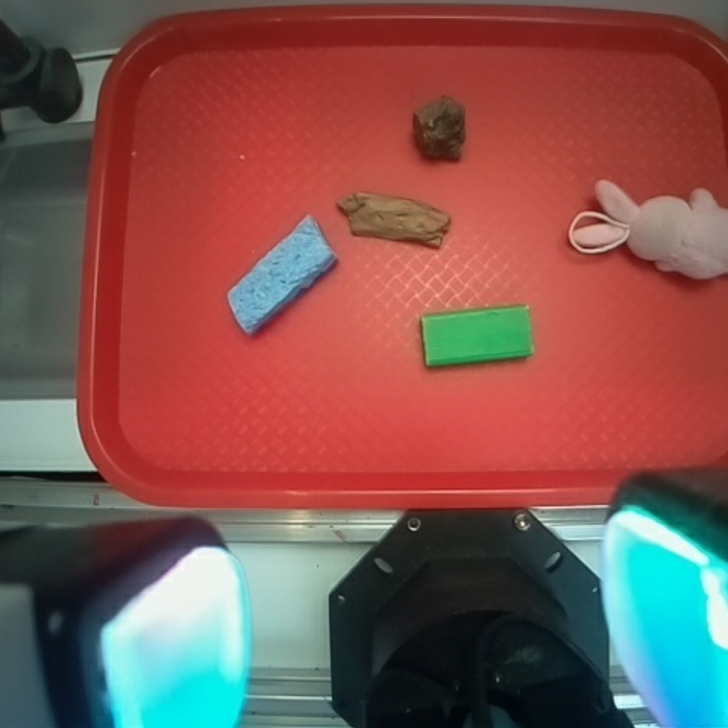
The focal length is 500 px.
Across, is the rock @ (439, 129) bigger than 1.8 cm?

Yes.

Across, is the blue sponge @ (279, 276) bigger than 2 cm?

Yes.

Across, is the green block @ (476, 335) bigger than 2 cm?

Yes.

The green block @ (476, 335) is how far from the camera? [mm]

286 mm.

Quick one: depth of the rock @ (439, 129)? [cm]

28.5 cm.

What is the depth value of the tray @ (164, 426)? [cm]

28.8 cm.

